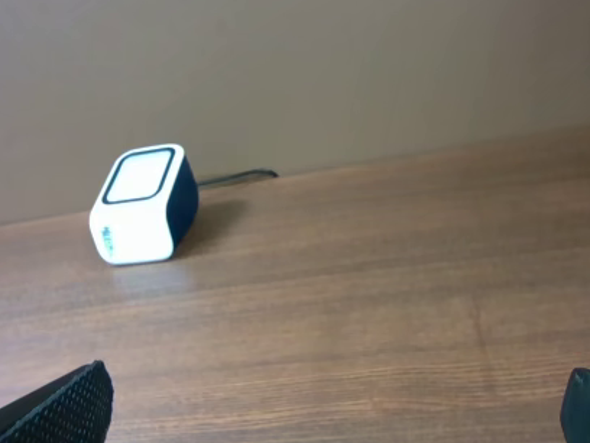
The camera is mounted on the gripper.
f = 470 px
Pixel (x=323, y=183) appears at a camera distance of 58.6 centimetres.
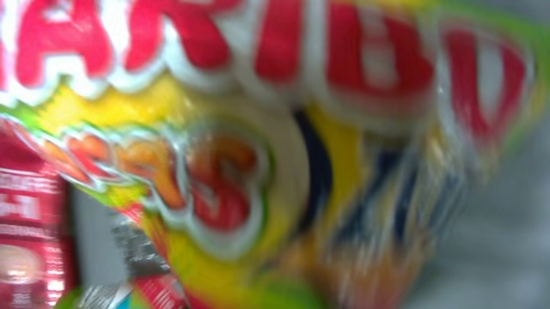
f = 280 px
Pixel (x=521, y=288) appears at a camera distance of 9.2 centimetres.
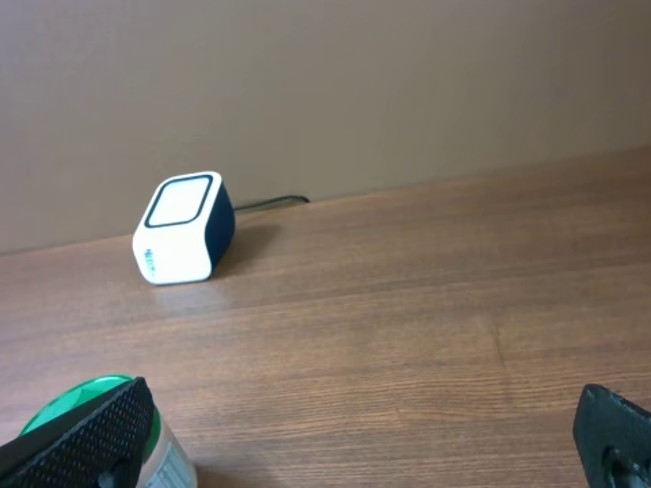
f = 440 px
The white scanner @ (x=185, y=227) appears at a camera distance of 49.8 centimetres.
